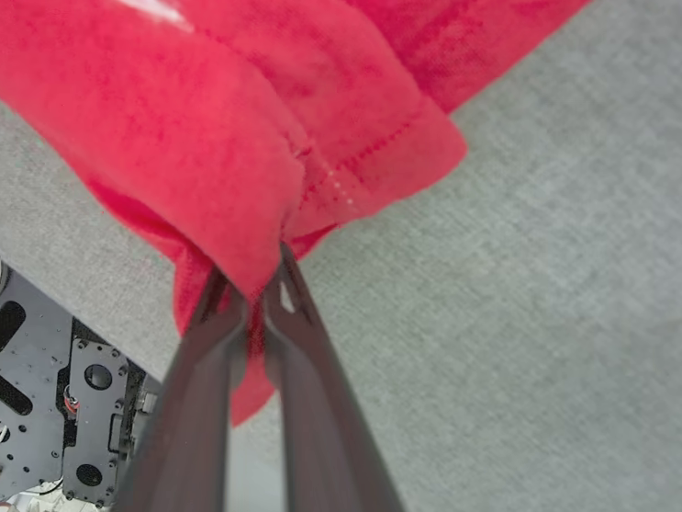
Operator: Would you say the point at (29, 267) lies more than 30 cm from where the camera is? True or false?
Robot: False
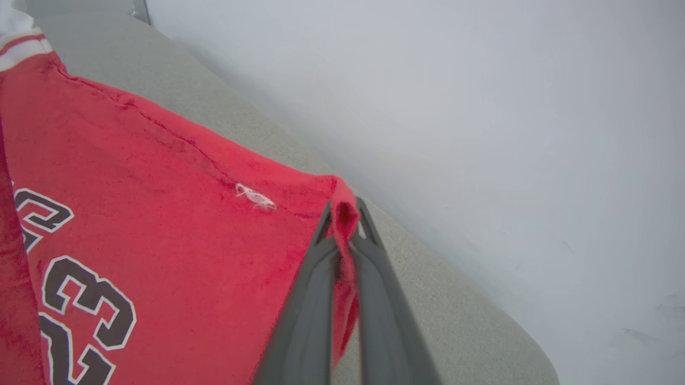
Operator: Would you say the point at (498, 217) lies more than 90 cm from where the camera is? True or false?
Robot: False
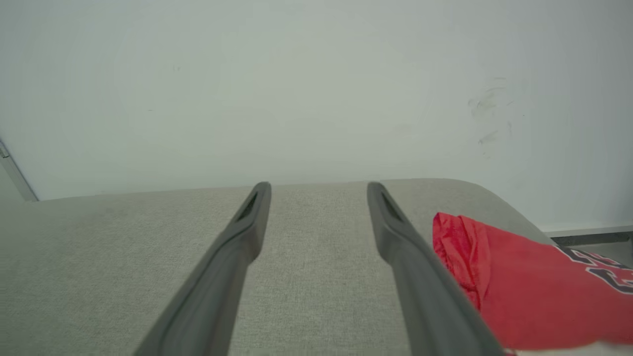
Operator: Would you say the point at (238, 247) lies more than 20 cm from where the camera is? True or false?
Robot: False
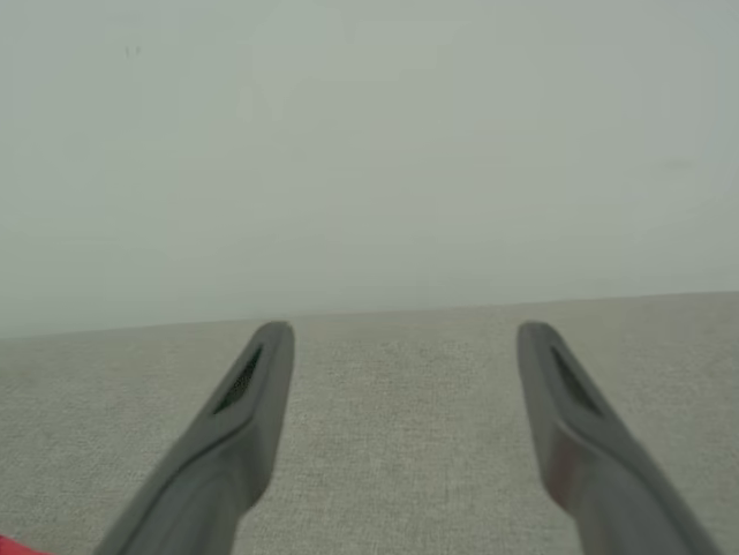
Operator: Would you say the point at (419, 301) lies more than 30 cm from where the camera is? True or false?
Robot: True
